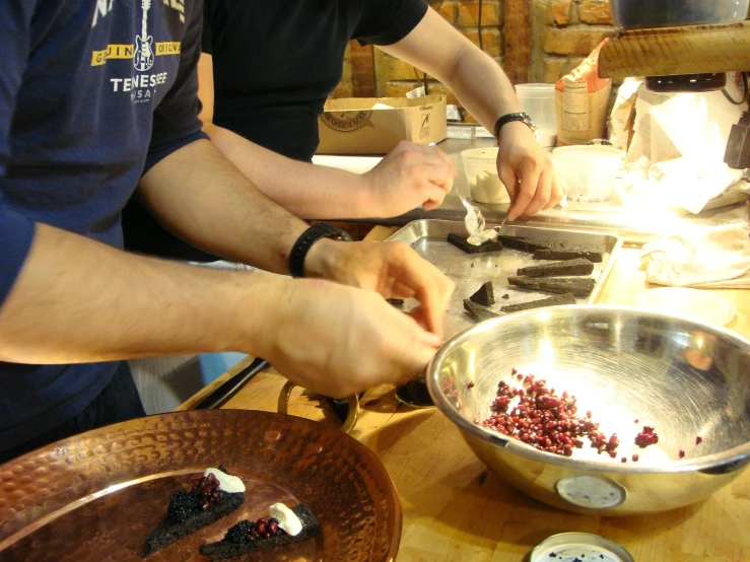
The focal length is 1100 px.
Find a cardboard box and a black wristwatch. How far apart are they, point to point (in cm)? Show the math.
Cardboard box: pixel (380, 124), depth ≈ 209.6 cm
Black wristwatch: pixel (309, 243), depth ≈ 127.3 cm
Offset in the image plane ≈ 27.0 cm
Depth offset = 209.6 - 127.3 = 82.3 cm
Distance = √(offset in the image plane² + depth offset²) = √(27.0² + 82.3²) = 86.6 cm
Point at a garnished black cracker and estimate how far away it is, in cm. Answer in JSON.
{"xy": [263, 542], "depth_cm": 105.5}
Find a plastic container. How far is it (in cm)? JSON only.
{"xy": [588, 170], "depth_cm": 175.6}
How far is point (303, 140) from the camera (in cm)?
172.0
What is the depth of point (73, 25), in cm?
110.2
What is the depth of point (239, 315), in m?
1.072
